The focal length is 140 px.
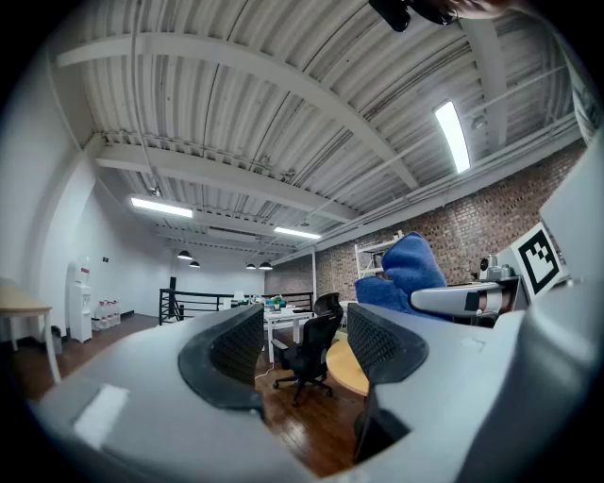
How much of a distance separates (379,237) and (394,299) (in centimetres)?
327.4

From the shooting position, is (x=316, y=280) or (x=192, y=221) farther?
(x=316, y=280)

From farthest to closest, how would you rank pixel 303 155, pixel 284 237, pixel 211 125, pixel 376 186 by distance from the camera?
1. pixel 284 237
2. pixel 376 186
3. pixel 303 155
4. pixel 211 125

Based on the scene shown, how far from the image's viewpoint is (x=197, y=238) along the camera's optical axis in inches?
169.51

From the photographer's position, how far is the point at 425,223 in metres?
2.203

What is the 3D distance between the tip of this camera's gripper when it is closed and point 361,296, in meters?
0.104

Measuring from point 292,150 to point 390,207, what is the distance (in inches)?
80.47

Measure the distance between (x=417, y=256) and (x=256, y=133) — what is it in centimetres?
197.0

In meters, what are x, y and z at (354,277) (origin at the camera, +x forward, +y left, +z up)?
(3.411, -1.271, -1.036)

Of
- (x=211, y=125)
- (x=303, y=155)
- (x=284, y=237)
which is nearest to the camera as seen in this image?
(x=211, y=125)

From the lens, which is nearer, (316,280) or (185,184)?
(185,184)

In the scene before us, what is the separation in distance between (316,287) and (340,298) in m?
1.006

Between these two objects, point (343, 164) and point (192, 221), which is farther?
point (192, 221)

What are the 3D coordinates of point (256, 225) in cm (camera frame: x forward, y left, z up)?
(375.2, 129.5, 29.8)

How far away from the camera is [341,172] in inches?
85.16

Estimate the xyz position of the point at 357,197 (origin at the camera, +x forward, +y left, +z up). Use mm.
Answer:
(2851, -1123, 830)

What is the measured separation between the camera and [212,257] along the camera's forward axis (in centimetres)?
471.6

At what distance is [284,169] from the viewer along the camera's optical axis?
208.9cm

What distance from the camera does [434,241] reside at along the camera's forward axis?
2.020 m

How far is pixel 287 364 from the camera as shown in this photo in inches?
43.88

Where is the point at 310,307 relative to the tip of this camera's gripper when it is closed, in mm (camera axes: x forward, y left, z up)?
(4237, -220, -2233)

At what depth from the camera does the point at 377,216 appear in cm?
280.8

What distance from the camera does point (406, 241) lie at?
0.168 metres

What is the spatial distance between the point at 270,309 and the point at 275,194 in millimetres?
2115

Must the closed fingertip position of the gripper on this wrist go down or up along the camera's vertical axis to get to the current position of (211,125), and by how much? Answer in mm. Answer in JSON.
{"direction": "up", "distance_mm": 1367}

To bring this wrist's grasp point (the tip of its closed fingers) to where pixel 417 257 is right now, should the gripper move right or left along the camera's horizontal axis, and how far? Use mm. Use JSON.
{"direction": "right", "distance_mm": 129}

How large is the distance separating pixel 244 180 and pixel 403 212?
9.892 feet
